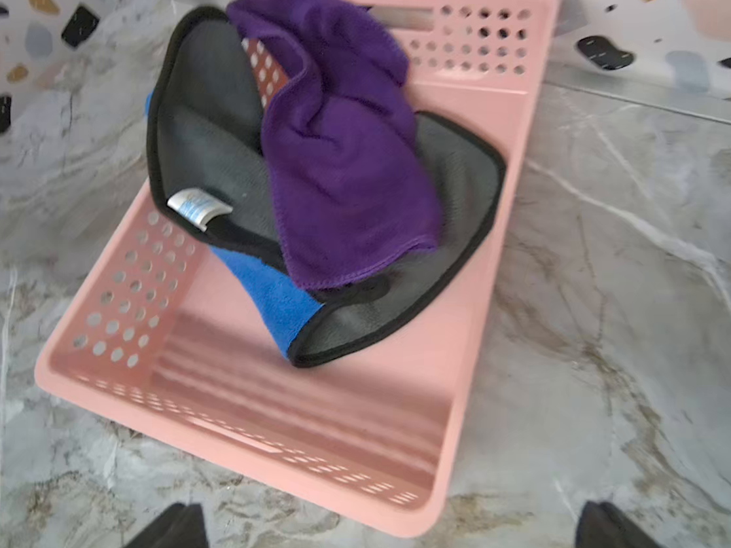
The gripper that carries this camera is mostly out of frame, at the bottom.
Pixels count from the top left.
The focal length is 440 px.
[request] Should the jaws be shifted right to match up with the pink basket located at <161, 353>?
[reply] No
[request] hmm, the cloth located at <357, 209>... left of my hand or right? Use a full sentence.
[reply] Measured against the claw, the cloth located at <357, 209> lies left.
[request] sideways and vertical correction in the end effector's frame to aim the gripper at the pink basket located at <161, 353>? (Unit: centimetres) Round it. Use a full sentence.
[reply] The sideways and vertical offset from the gripper's axis to the pink basket located at <161, 353> is 19 centimetres left and 12 centimetres down.
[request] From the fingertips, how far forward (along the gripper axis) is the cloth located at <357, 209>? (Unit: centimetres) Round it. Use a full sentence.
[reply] The approach-axis offset between the TCP and the cloth located at <357, 209> is 25 centimetres.
